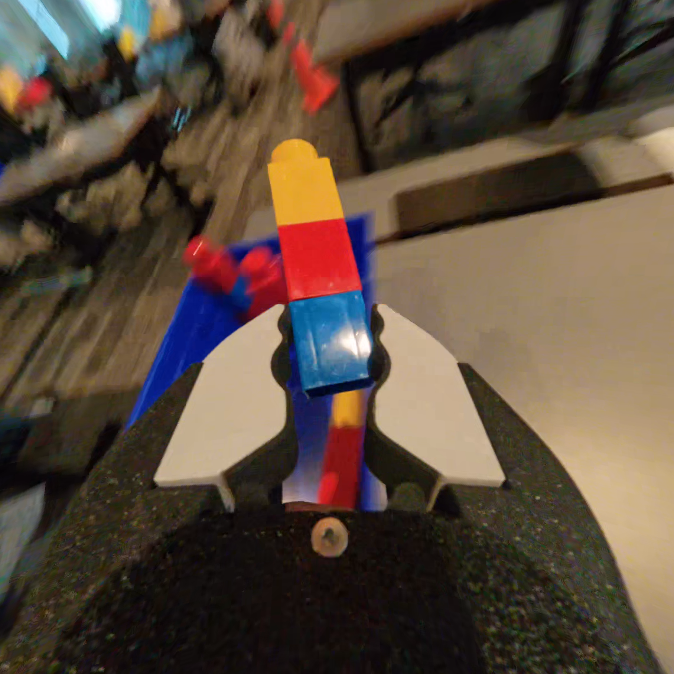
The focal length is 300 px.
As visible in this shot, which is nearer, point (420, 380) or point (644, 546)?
point (420, 380)

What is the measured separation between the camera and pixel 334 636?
0.133ft

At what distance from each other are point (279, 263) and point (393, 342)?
219 mm

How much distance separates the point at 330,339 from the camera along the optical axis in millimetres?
120

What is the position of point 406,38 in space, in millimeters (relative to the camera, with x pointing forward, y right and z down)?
(1322, 307, -1323)

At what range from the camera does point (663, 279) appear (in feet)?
0.942

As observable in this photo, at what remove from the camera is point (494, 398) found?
0.084 meters

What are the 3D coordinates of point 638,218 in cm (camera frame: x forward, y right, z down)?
(32.8, 32.6, -12.8)

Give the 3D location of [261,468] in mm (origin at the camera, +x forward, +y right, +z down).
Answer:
(68, -17, 30)

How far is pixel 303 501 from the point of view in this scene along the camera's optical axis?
0.916ft

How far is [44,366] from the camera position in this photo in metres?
1.929

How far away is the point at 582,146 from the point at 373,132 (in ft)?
7.186

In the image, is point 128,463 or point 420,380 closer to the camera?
point 128,463

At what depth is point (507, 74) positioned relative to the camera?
2.053m

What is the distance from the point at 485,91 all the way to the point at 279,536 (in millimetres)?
2803

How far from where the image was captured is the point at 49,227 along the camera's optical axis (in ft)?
7.585

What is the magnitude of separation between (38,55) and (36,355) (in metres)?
4.951

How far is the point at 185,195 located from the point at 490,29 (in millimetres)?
1973

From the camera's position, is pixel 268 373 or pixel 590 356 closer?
pixel 268 373

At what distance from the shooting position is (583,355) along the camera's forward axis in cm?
27.4

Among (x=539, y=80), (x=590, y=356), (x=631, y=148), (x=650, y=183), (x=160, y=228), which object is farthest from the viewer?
(x=160, y=228)

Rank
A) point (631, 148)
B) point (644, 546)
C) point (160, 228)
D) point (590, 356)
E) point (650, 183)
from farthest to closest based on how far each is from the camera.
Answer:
point (160, 228) → point (631, 148) → point (650, 183) → point (590, 356) → point (644, 546)

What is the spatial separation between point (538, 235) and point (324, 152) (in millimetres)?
2345
